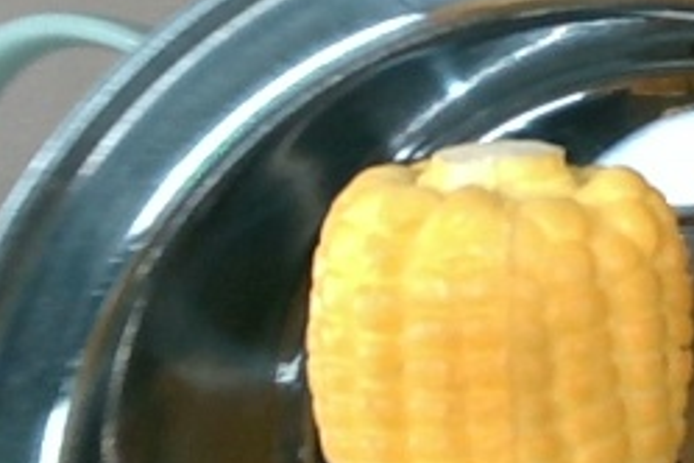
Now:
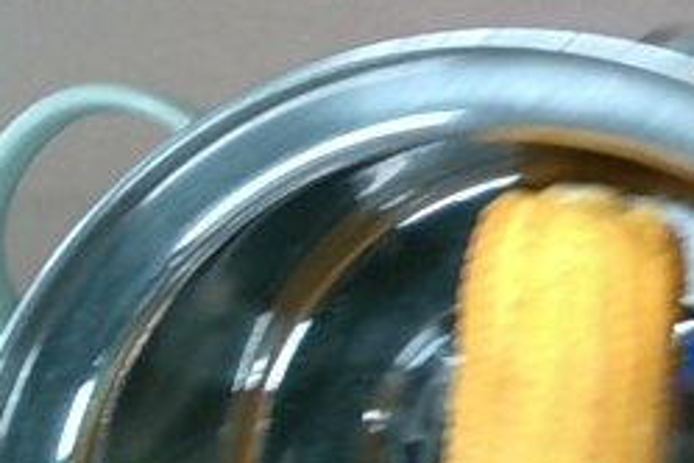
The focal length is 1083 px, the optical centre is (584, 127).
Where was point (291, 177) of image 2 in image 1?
[288, 97]
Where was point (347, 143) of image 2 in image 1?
[345, 46]
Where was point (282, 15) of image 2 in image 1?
out of view
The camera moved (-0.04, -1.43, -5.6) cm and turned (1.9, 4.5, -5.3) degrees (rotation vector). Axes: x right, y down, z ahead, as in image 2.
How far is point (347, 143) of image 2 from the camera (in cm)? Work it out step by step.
Match in image 1: (345, 46)
Lens distortion: small
Corrected for the turn = (345, 46) rotated by (-1.9, -4.5, 5.3) degrees = (262, 55)
Parallax in y = 55 - 143 = -88 px
Pixels from centre = 55 - 127 = -72 px
Depth = (focal length * move down - pixels from centre * move ahead) / parallax = (1083 * (-1.43) - (-72) * (-5.6)) / (-88) = (-1548.69 - 403.2) / (-88) = -1951.89 / (-88) = 22.2 cm
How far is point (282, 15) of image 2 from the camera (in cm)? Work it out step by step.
Match in image 1: out of view, so can't triangulate
Depth ~ 36.5 cm
